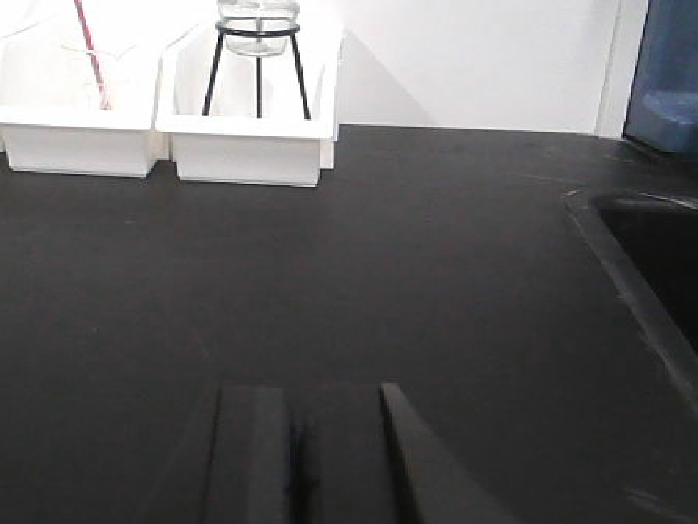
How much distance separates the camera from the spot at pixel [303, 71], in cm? 81.8
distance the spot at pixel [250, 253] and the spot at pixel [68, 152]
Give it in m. 0.234
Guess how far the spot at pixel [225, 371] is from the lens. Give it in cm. 44.9
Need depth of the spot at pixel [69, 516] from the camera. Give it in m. 0.342
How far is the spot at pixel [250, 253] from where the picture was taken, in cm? 58.7
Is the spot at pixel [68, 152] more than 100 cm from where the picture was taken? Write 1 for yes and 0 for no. 0
